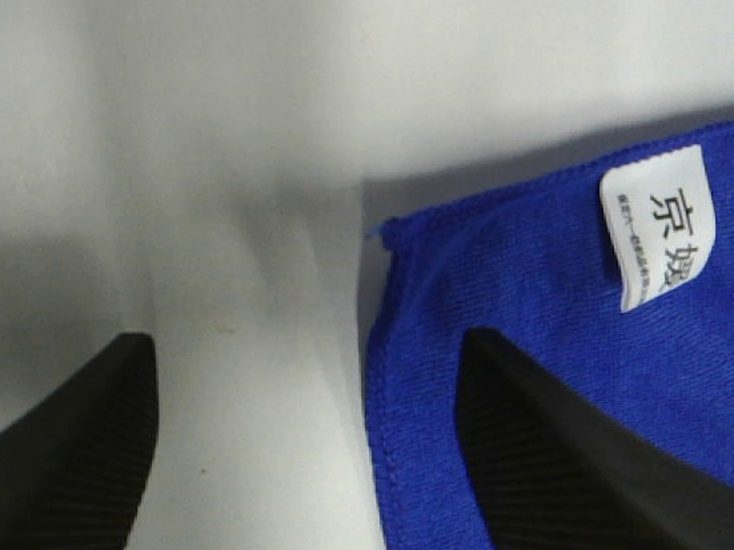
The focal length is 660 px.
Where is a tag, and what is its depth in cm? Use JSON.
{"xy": [662, 228], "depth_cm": 14.0}
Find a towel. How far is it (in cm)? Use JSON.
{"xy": [508, 316], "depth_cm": 14.4}
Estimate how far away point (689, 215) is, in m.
0.142
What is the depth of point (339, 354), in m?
0.143
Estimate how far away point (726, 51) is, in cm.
15.2
